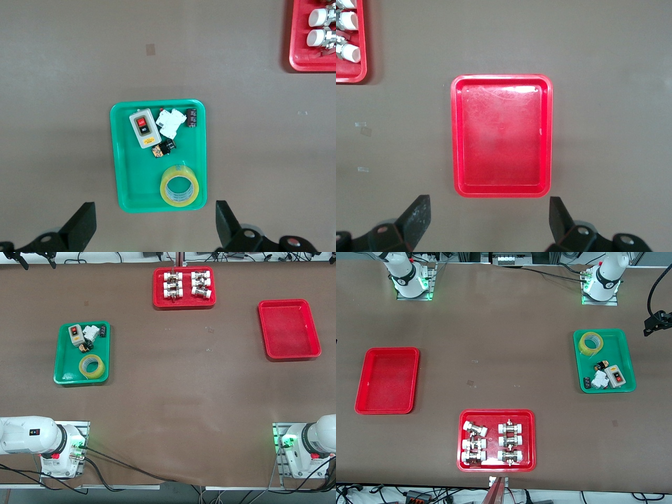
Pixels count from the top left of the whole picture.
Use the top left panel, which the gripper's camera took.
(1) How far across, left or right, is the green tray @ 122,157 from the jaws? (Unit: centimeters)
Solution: For the green tray @ 122,157: 12.9 cm left.
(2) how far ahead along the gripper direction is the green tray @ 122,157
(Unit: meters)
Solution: About 0.425 m along the axis.
